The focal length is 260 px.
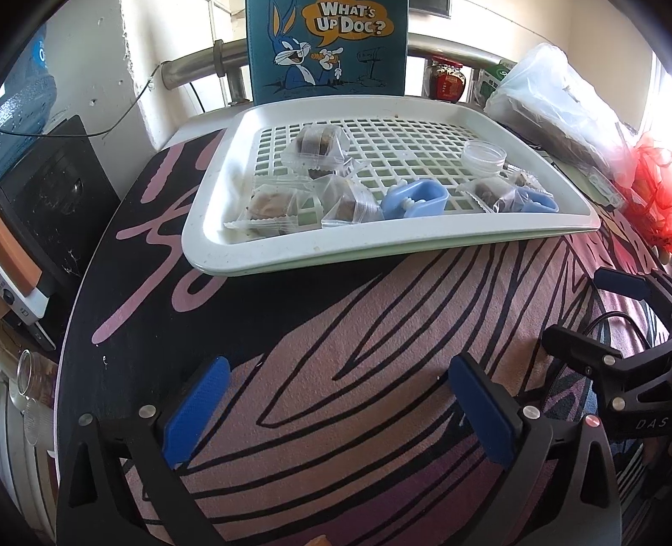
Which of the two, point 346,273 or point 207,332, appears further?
point 346,273

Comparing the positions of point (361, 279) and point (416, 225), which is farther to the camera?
point (361, 279)

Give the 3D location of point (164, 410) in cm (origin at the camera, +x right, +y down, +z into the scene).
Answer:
(-5.6, 4.4, 6.2)

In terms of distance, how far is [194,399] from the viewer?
7.5 cm

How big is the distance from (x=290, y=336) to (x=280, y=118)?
258 millimetres

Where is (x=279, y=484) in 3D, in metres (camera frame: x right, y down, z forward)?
(-0.023, 0.086, 0.078)

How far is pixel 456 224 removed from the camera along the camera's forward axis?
115 millimetres

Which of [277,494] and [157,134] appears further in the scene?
[157,134]

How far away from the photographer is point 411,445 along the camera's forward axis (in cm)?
8.8

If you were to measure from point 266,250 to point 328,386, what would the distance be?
0.07m

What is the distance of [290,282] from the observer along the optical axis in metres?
0.14

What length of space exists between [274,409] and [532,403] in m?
0.13

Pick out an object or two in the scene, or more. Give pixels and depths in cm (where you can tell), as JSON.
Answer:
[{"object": "clear round container", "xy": [484, 156]}, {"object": "white grid tray", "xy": [378, 251], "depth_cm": 11.0}, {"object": "blue cartoon-rabbit box", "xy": [327, 48]}, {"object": "black speaker", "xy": [52, 192]}]

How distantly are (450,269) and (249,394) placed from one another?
129mm

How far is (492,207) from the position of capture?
0.15m

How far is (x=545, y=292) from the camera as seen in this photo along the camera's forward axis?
0.437 ft

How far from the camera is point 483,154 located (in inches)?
7.35

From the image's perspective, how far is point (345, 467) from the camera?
84 millimetres
